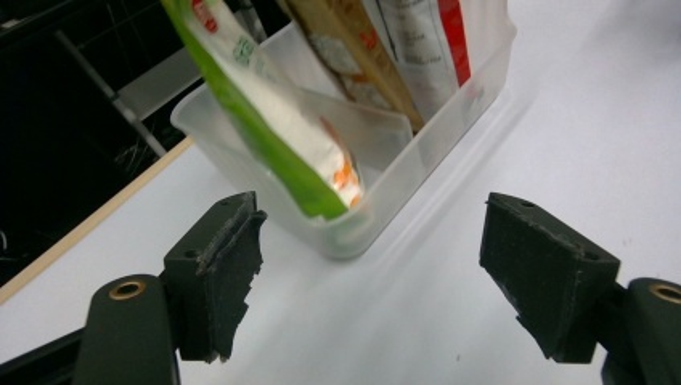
The surface at (652, 259) and the surface at (15, 241): which is further from the camera?
the surface at (15, 241)
Can you tell me which is farther away, the surface at (579, 125) or the green pouch located at (273, 121)?
the surface at (579, 125)
Give me the range from the camera to the surface at (678, 169).
8.2 inches
